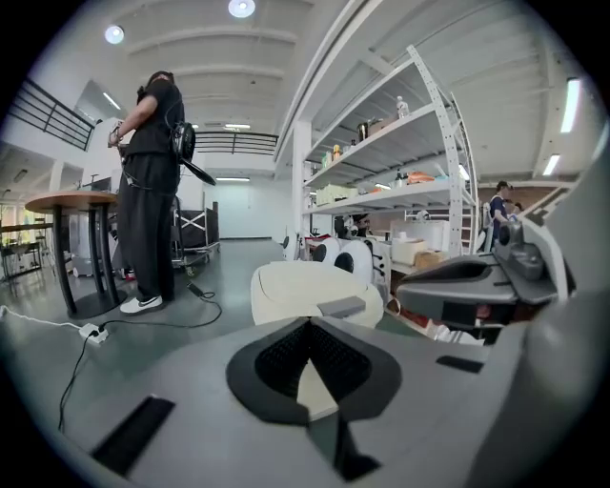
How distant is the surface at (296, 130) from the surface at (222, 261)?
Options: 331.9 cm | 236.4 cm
236.4 cm
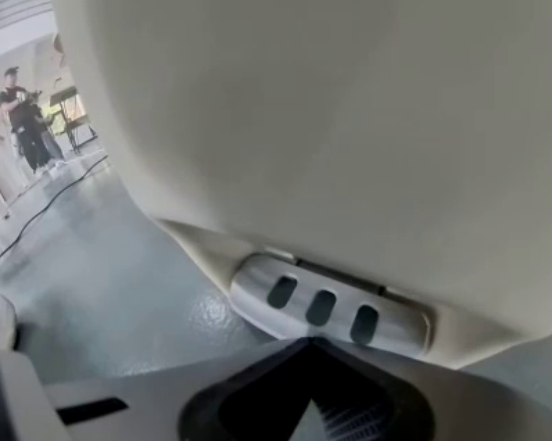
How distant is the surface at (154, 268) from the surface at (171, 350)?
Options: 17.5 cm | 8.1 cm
8.1 cm
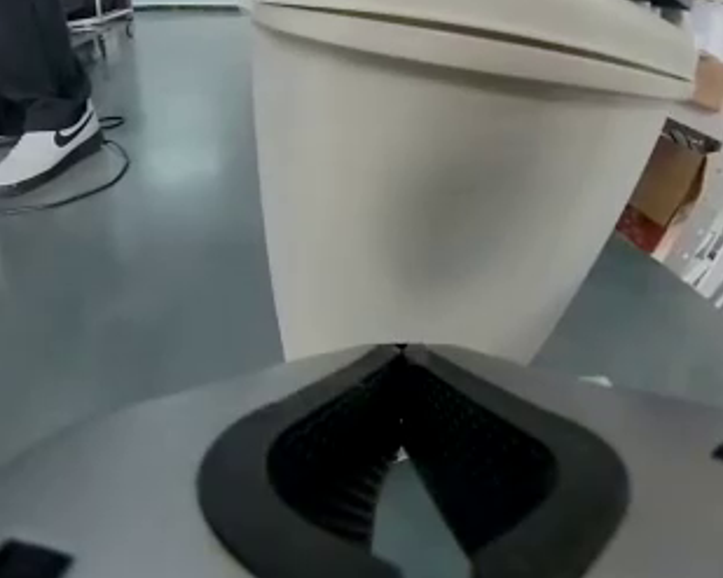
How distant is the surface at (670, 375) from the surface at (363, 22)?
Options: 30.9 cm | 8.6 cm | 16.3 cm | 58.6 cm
58.6 cm
